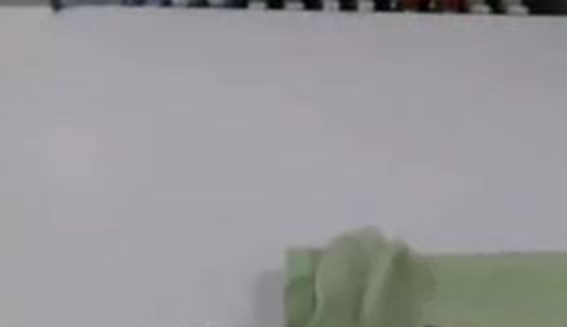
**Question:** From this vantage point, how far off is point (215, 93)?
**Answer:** 464 millimeters

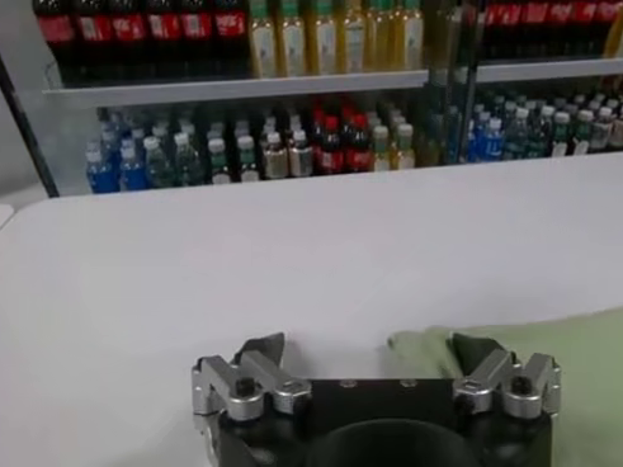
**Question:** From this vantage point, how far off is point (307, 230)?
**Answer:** 331 millimeters

